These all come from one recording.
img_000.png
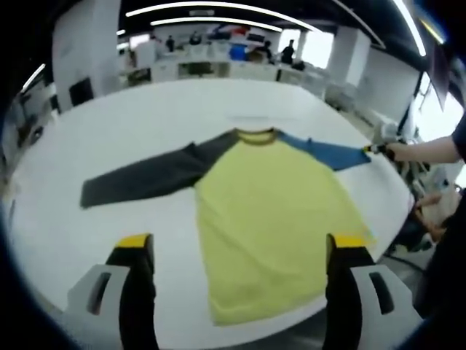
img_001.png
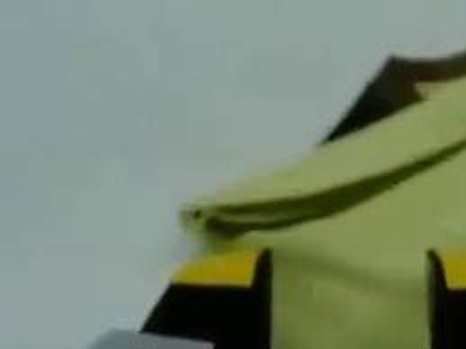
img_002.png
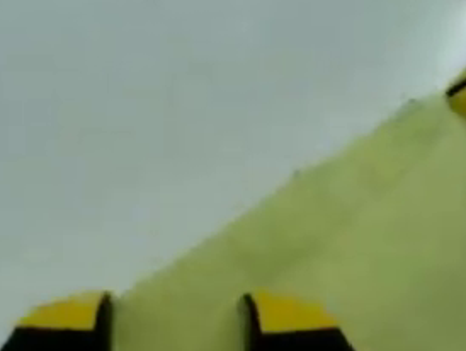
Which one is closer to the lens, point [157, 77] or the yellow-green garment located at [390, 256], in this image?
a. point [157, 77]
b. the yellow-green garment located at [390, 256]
b.
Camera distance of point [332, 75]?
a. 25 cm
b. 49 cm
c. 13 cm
a.
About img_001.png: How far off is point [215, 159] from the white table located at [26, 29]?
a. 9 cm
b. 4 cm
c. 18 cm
c.
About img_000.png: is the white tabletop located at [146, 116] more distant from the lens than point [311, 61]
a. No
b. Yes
a.
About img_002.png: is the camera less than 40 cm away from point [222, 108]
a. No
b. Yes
b.
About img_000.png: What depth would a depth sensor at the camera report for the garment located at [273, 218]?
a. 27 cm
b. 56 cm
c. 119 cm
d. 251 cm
a.
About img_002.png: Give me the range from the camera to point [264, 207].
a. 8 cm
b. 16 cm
b.
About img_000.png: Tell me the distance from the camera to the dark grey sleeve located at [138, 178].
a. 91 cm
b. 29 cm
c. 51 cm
b.
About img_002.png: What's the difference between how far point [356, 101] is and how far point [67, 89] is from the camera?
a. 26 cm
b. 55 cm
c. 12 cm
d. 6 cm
d.
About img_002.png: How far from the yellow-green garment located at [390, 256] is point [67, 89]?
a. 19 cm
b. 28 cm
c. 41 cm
a.
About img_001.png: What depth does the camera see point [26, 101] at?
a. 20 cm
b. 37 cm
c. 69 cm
a.
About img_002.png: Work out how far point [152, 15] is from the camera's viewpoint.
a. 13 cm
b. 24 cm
b.
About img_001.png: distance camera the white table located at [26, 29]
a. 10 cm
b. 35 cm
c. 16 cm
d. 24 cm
d.
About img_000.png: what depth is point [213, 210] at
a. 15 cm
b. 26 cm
b.
